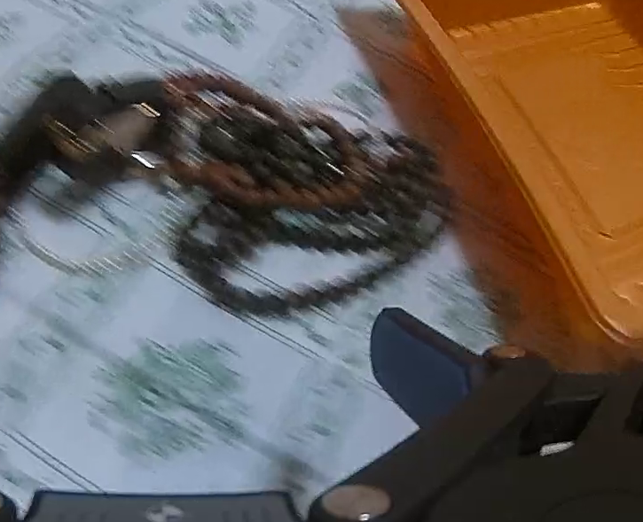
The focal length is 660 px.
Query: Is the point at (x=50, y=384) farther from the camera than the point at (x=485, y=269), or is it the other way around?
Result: the point at (x=485, y=269)
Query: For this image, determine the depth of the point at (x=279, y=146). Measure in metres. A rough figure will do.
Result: ~0.27 m
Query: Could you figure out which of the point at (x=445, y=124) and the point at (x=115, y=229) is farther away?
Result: the point at (x=445, y=124)
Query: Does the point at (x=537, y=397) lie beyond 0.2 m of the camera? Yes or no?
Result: no
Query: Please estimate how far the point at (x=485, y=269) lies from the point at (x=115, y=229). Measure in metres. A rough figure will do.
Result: ~0.16 m
